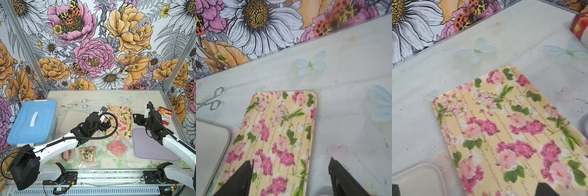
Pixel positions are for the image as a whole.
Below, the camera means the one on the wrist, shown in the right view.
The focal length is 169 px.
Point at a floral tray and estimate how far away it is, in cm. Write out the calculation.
Location: (520, 135)
Opposite edges: (463, 187), (579, 132)
Apparent size = √((579 - 463)² + (187 - 132)²) = 128 px
Real size ≈ 21.8 cm
Distance = focal length · real size / apparent size = 169 · 21.8 / 128 = 28.8 cm
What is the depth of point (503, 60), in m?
0.46
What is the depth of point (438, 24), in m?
0.55
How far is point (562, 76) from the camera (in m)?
0.40
